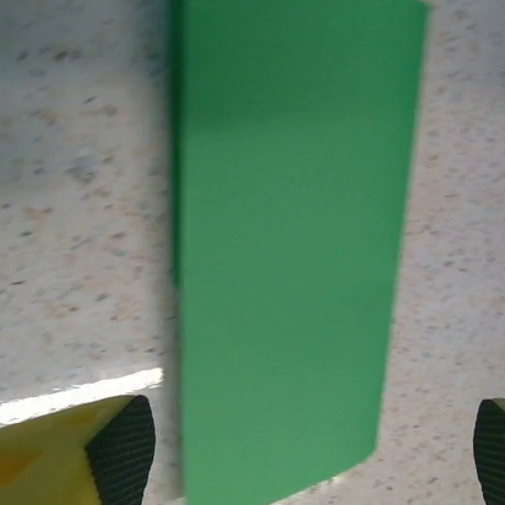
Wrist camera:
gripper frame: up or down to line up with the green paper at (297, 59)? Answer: up
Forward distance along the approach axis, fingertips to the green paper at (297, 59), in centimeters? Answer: 10.2 cm
